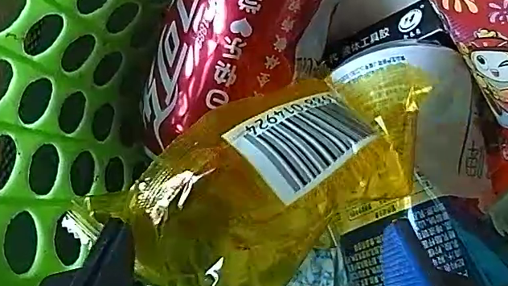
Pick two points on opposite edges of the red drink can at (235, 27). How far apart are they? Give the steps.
True span ≈ 5.3 cm
Endpoints: (171, 5), (299, 49)
Span in pixels = √((299 − 171)² + (49 − 5)²) = 135 px
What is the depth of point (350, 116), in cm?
13.6
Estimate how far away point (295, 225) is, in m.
0.120
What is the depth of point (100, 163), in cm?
17.5
